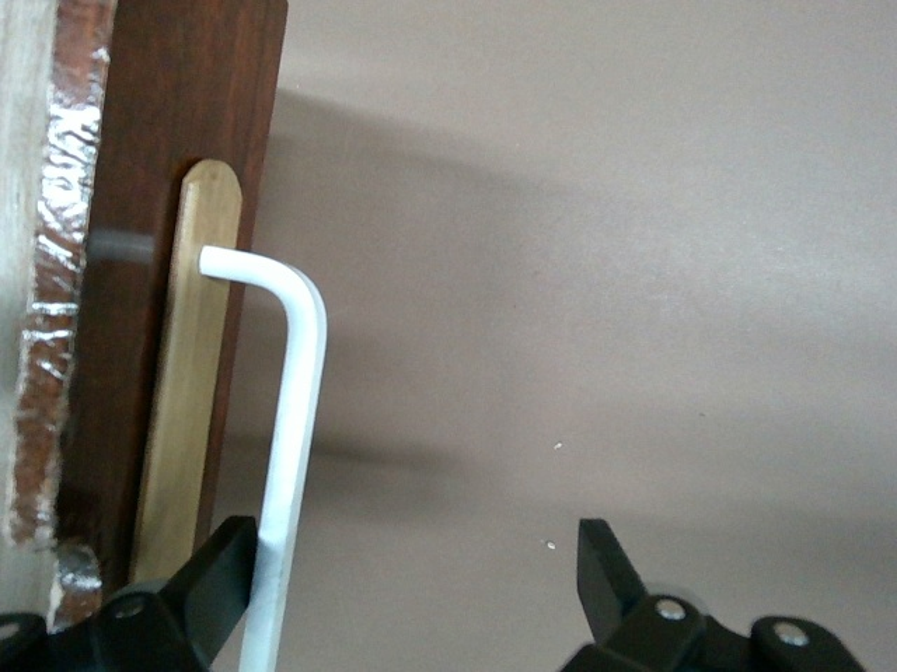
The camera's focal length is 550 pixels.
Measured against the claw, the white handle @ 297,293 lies left.
